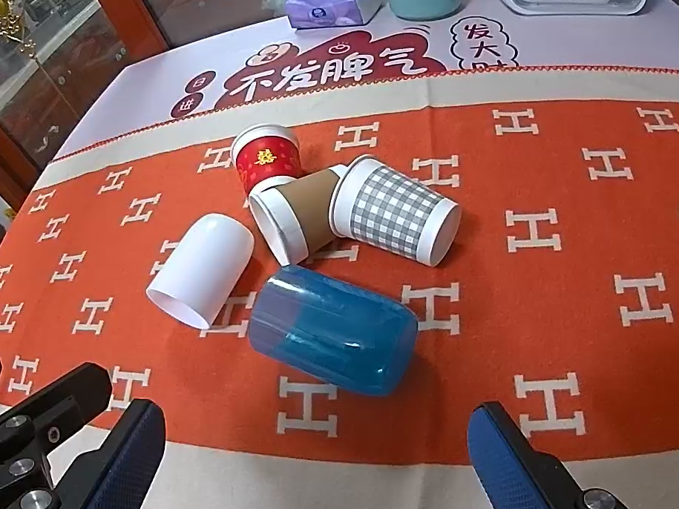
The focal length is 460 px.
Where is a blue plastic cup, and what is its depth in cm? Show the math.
Location: (334, 329)
Edge pixels: (254, 302), (410, 359)
Span in the image = √((410 - 254)² + (359 - 302)²) = 166 px
Physical span ≈ 11.7 cm
Distance = focal length · physical span / span in the image = 460 · 11.7 / 166 = 32.4 cm
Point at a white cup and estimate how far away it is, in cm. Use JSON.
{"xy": [203, 265], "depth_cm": 38.9}
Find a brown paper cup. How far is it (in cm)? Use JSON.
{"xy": [296, 217], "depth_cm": 37.1}
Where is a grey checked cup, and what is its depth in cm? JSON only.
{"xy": [396, 212], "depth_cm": 34.6}
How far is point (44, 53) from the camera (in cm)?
146.1
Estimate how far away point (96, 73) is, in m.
1.767
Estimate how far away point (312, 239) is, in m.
0.384
